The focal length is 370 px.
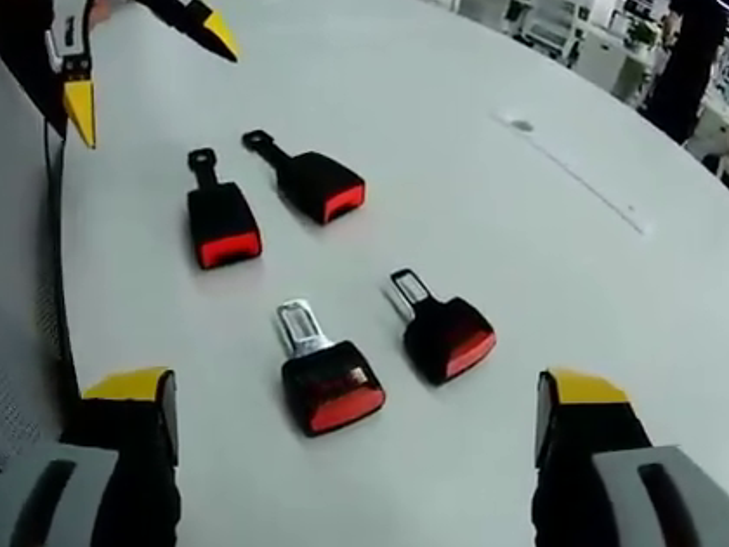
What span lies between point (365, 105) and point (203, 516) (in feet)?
1.691

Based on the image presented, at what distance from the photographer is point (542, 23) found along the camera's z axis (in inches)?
102.55

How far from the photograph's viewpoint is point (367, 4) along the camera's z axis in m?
0.959

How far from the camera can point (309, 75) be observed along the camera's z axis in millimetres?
532

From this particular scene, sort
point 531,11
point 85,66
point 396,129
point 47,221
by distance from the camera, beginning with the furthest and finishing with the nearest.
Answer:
1. point 531,11
2. point 396,129
3. point 47,221
4. point 85,66

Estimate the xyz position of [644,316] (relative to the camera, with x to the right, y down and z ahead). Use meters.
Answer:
(0.313, 0.061, 0.325)

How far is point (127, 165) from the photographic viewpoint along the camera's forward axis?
0.331 m

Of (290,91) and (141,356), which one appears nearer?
(141,356)

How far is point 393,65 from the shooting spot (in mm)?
620

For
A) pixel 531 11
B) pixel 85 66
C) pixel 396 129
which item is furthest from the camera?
pixel 531 11

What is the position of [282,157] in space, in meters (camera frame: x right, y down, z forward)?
(-0.085, -0.120, 0.362)

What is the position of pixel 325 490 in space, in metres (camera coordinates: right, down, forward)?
(-0.021, 0.130, 0.192)

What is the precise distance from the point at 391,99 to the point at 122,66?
505mm

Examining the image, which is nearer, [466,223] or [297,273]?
[297,273]

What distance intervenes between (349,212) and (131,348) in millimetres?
224

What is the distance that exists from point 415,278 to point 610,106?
99.4cm

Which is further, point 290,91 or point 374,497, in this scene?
point 290,91

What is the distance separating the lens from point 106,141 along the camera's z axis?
35.0 cm

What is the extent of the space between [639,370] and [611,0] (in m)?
4.297

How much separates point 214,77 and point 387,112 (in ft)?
0.936

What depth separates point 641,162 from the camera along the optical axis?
0.614 m

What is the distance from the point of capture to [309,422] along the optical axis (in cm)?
20.1

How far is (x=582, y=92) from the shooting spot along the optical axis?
2.697 ft
